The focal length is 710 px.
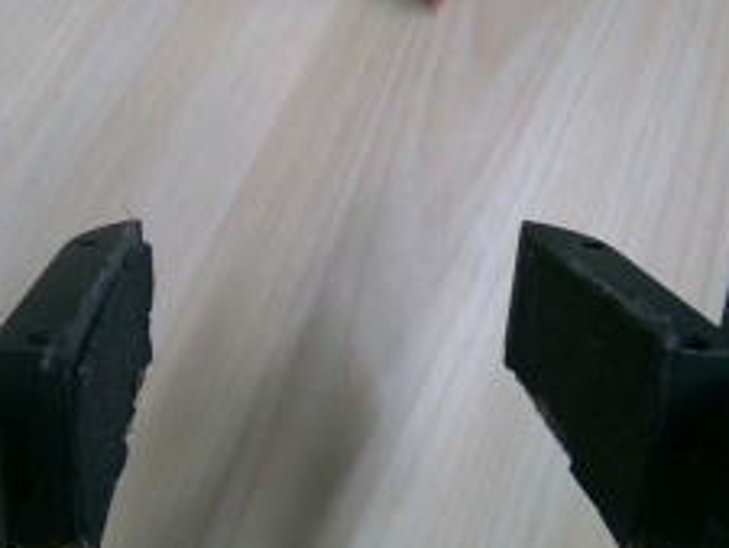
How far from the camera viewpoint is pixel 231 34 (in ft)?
0.487

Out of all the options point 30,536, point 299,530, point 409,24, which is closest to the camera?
point 30,536

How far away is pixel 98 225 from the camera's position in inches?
5.18

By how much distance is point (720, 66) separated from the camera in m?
0.184

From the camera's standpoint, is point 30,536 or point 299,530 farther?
point 299,530

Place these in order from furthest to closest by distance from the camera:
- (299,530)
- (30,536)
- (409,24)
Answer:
(409,24), (299,530), (30,536)

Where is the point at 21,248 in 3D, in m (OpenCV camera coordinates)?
(-0.065, -0.005, 0.127)

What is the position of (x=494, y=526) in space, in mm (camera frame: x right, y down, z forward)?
(24, 48, 142)

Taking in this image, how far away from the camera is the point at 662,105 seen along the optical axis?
176 millimetres

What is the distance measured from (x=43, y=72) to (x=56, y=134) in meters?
0.014

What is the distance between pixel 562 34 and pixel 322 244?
81 millimetres

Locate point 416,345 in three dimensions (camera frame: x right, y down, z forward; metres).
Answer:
(0.010, 0.014, 0.145)

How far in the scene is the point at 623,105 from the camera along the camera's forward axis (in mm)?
173

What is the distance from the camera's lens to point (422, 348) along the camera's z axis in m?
0.145

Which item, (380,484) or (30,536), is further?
(380,484)

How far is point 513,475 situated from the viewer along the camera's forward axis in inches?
5.72

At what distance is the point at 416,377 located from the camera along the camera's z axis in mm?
144

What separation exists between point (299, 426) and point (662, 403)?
75 mm

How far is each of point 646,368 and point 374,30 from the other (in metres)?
0.108

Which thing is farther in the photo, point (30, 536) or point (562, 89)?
point (562, 89)

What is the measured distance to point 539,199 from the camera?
160mm

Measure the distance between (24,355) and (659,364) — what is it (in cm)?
6.2
